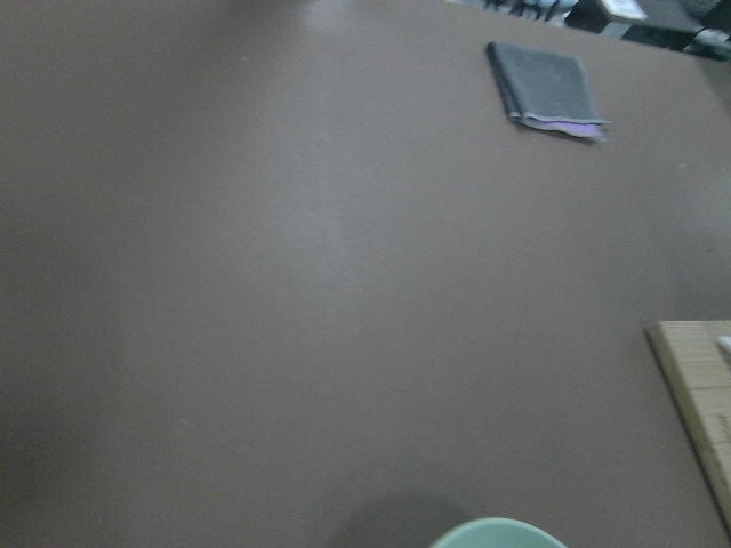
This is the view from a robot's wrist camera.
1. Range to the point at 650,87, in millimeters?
699 millimeters.
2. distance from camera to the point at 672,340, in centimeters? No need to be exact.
47 centimeters.
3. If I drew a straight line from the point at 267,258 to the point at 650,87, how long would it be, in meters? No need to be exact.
0.59 meters.
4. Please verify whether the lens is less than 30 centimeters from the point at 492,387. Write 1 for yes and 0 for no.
0
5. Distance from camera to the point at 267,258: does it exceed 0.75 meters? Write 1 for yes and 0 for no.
0
